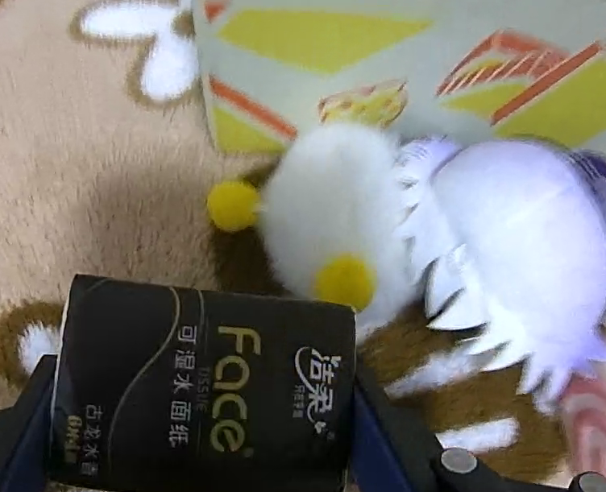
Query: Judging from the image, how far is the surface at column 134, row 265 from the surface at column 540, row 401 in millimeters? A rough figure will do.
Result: about 152 millimeters
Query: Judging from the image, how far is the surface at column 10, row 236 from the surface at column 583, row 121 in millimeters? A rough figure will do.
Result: about 216 millimeters
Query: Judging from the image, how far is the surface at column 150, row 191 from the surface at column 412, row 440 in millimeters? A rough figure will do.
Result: about 124 millimeters
